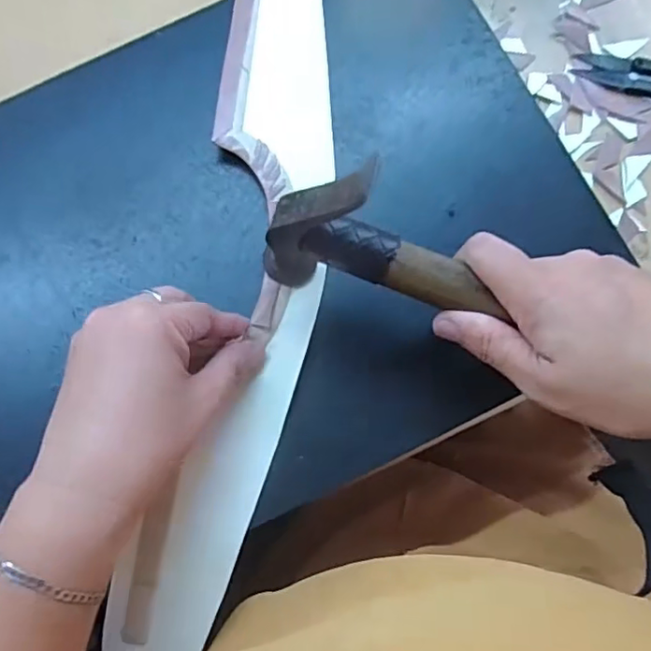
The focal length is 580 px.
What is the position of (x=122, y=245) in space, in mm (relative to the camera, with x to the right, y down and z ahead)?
(-121, -47, 340)

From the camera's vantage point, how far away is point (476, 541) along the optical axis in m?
0.381

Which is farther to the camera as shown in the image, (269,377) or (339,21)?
(339,21)

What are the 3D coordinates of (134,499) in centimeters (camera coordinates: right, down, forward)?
(-8.2, 7.5, 23.7)

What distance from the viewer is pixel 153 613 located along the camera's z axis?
0.289 metres

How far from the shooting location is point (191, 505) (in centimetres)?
30.0

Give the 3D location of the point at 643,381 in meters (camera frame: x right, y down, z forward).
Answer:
(0.125, 0.023, 0.241)

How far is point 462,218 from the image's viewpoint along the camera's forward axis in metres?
0.352

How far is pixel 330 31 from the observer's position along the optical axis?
0.375m

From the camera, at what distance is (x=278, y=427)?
0.313m

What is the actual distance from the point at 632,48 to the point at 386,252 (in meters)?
0.250

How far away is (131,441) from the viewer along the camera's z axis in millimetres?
238

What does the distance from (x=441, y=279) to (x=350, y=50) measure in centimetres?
17.4

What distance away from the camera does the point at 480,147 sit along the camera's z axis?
362mm

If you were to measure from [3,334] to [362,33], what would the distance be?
0.920ft

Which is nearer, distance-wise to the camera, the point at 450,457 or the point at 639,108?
the point at 639,108

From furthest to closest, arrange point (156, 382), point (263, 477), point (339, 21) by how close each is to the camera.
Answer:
1. point (339, 21)
2. point (263, 477)
3. point (156, 382)

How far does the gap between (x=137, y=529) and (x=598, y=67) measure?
395 millimetres

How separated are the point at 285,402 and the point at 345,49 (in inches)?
8.64

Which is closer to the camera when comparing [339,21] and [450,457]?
[339,21]

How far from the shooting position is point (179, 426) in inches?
10.00

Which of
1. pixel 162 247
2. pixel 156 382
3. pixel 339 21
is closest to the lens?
pixel 156 382

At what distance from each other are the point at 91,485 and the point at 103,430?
0.023m
